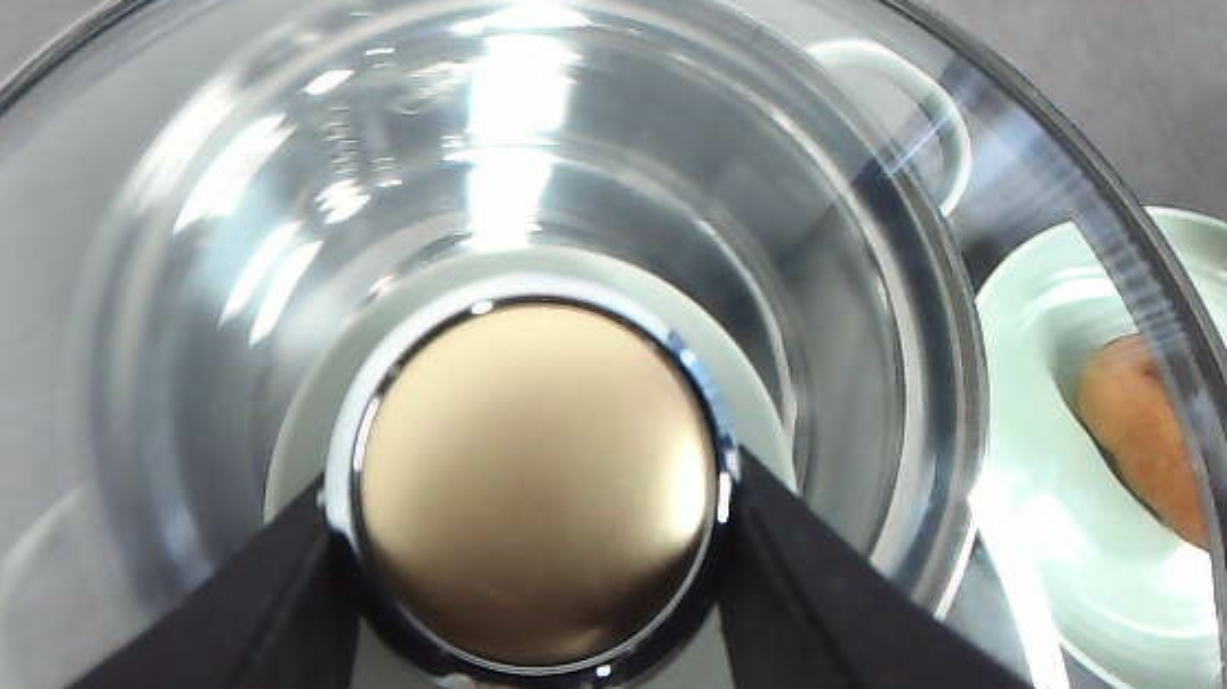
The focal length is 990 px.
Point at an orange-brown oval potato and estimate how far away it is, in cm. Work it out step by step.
Location: (1122, 398)
Endpoints: (1101, 350), (1179, 534)
Size in the image = √((1179 - 1101)² + (534 - 350)²) = 200 px
Real size ≈ 7.8 cm
Depth = focal length × real size / size in the image = 990 × 7.8 / 200 = 38.6 cm
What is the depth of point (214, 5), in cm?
18.0
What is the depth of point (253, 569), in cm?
9.6
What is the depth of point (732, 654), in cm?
10.4
